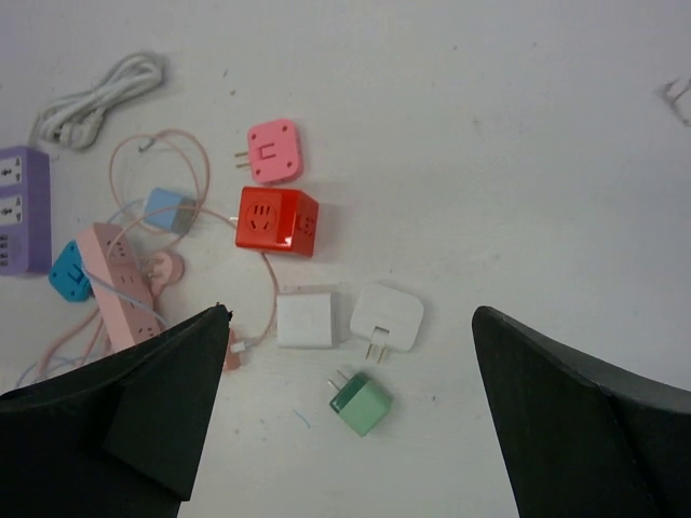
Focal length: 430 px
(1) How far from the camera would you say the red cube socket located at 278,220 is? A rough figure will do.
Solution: 391 mm
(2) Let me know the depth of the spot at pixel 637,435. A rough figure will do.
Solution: 63 mm
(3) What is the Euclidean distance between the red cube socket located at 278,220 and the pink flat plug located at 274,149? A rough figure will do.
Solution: 98 mm
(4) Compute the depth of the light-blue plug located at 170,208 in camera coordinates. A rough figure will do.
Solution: 453 mm
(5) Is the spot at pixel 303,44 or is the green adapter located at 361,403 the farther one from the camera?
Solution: The spot at pixel 303,44
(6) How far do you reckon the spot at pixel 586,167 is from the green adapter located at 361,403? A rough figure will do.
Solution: 300 mm
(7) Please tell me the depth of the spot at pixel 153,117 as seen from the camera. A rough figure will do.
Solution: 502 mm
